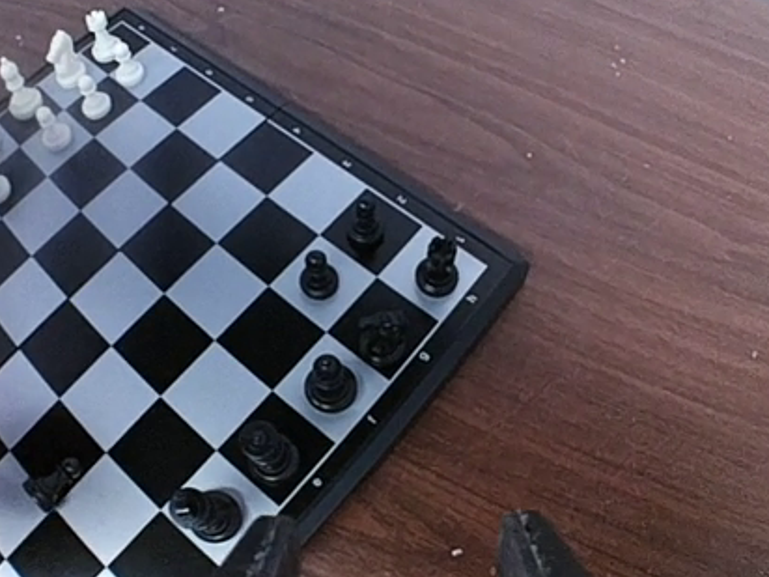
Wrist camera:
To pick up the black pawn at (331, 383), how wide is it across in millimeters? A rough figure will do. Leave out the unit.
19

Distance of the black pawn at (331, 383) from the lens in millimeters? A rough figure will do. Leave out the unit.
222

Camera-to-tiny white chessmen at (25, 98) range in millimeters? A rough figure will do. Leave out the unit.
300

